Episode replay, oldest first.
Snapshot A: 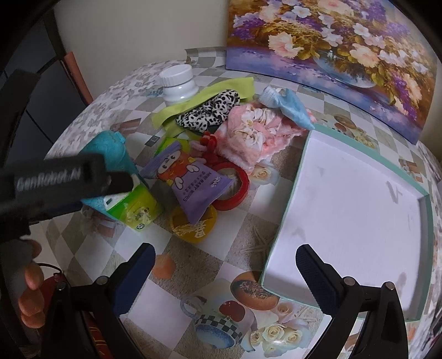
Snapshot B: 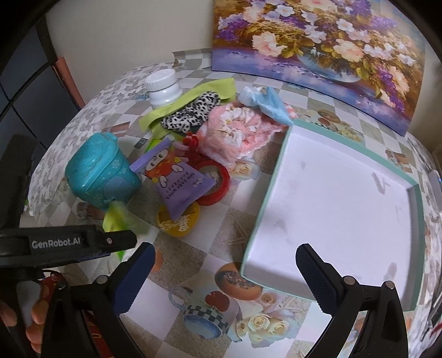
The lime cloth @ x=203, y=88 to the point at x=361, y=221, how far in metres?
That's roughly 0.290 metres.
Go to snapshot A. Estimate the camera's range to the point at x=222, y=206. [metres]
The camera is 0.187 metres from the point at x=222, y=206.
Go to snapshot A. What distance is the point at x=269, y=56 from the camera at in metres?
Close to 0.307 metres.
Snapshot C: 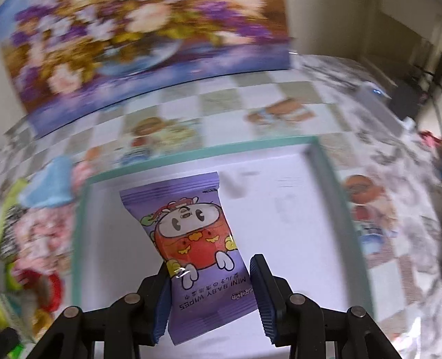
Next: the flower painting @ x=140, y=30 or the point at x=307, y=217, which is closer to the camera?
Going with the point at x=307, y=217.
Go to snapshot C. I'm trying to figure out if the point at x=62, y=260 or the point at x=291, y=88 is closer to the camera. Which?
Going with the point at x=62, y=260.
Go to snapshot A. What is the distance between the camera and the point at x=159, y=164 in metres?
Somewhere near 0.181 metres.
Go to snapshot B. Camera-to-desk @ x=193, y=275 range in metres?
About 0.169 metres from the camera.
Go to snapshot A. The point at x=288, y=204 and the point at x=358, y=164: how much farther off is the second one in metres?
0.045 metres more distance.
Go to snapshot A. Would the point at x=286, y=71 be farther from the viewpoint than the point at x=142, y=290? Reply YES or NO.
YES
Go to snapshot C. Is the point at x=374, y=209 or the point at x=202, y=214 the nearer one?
The point at x=202, y=214 is in front.
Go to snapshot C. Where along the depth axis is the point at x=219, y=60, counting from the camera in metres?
It's about 0.341 metres away.
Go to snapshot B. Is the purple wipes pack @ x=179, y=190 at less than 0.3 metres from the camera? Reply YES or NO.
YES
